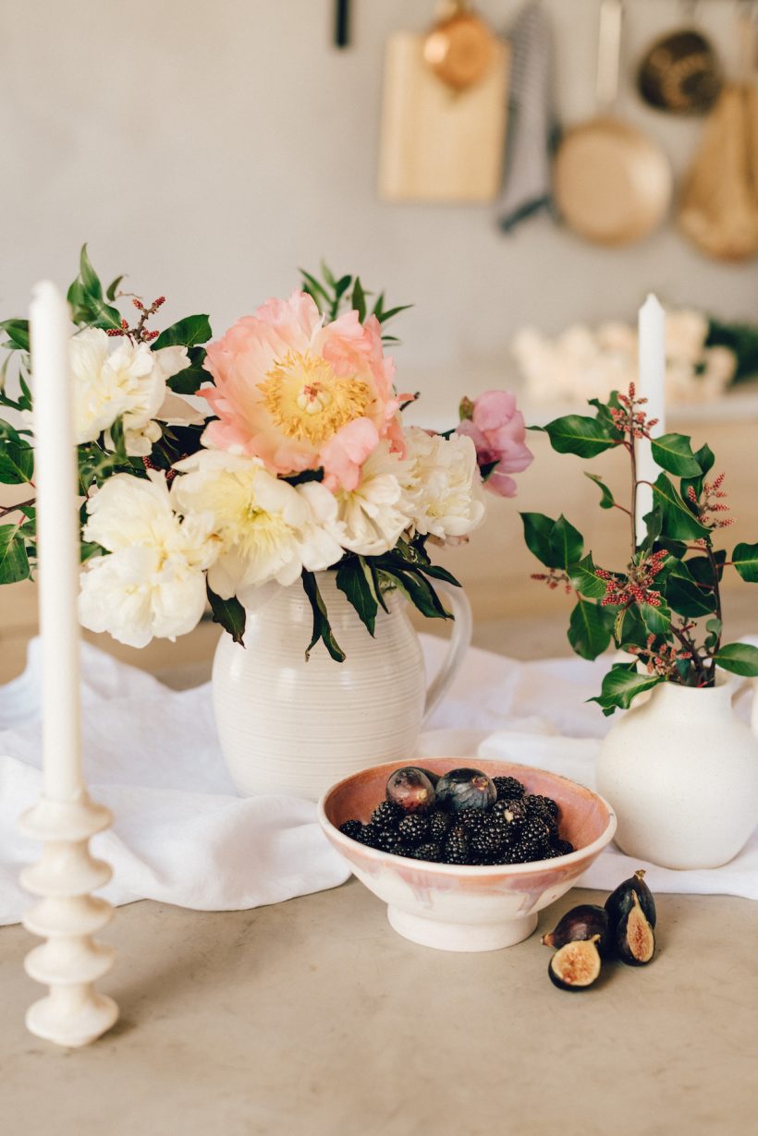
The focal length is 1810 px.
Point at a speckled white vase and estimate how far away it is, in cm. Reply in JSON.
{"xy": [323, 692], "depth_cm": 110.0}
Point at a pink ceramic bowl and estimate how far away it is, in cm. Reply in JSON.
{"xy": [457, 888], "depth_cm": 94.0}
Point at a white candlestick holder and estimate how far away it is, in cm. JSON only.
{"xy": [67, 923], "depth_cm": 87.4}
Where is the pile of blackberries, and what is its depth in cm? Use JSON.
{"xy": [460, 820], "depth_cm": 98.2}
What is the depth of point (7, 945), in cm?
98.9
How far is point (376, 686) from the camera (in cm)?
111.3
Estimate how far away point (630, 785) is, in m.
1.060
